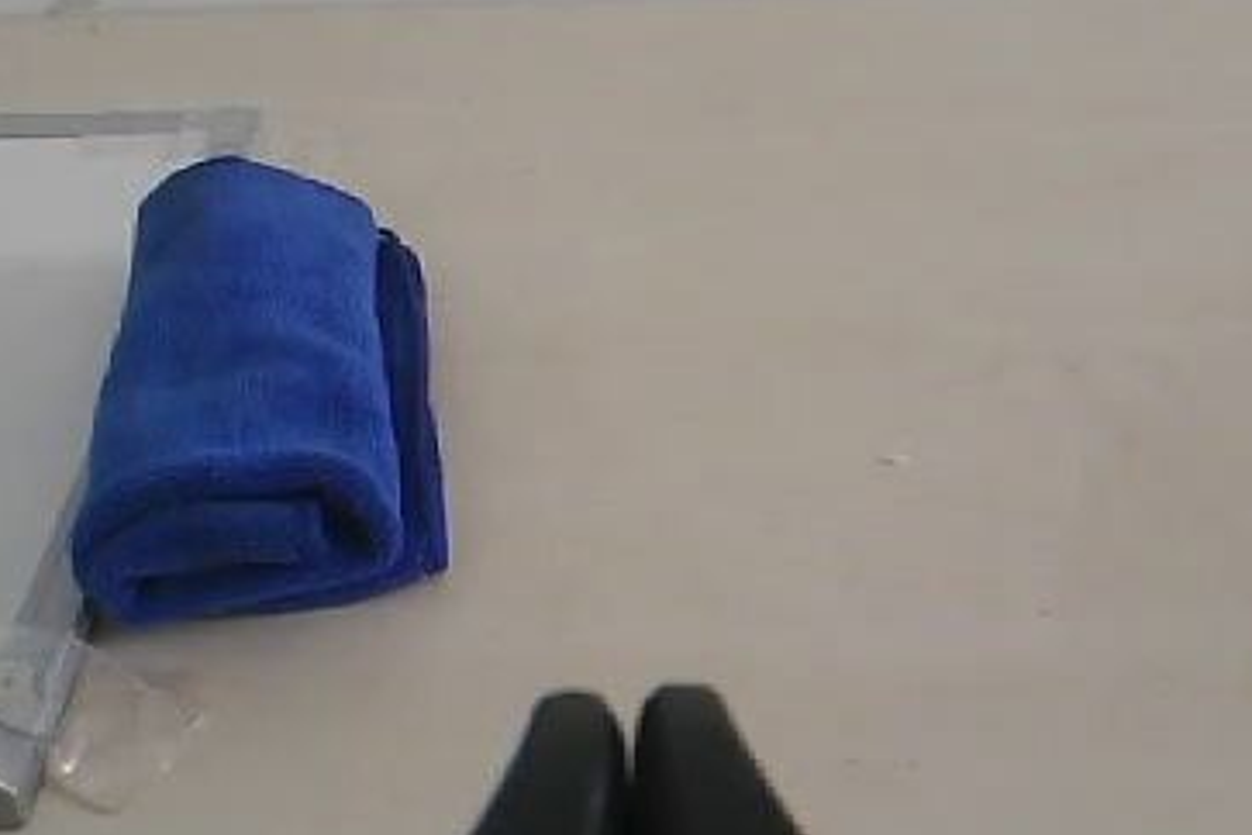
Prompt: Where along the depth axis is the cloth at column 267, row 477, counting from the camera (m)?
Response: From the lens, the cloth at column 267, row 477 is about 0.370 m away.

Prompt: Any idea how wide the cloth at column 267, row 477 is (m)?
Response: From the image, the width of the cloth at column 267, row 477 is estimated at 0.082 m.

